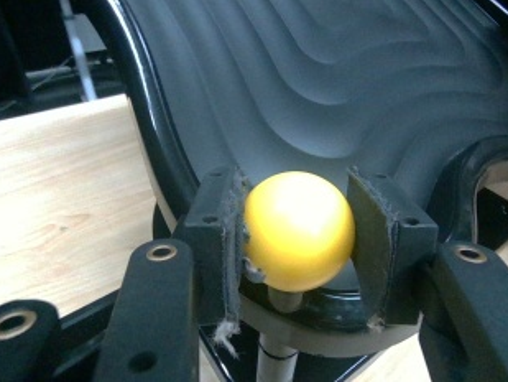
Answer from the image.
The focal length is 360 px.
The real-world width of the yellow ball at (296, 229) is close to 2.8 cm.
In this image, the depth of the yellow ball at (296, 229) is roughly 8.6 cm.
